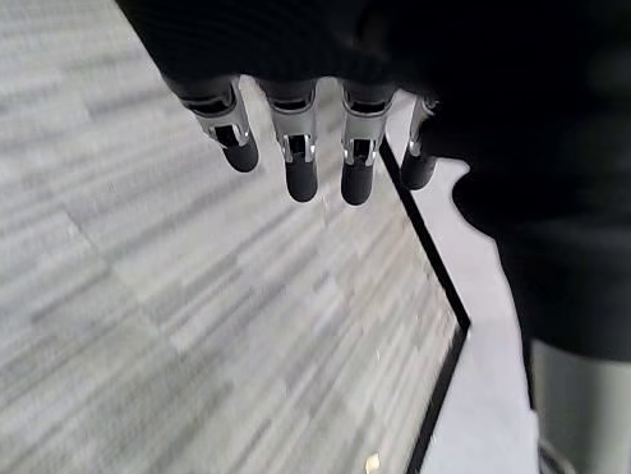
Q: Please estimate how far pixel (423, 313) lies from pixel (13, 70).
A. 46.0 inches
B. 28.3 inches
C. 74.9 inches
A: A.
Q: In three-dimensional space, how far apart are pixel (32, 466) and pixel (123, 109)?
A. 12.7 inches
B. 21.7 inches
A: B.
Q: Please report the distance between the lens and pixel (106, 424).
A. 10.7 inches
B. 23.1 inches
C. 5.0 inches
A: B.
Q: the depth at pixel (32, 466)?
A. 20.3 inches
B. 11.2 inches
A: A.
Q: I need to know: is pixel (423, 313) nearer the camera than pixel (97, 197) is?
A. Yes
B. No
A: B.
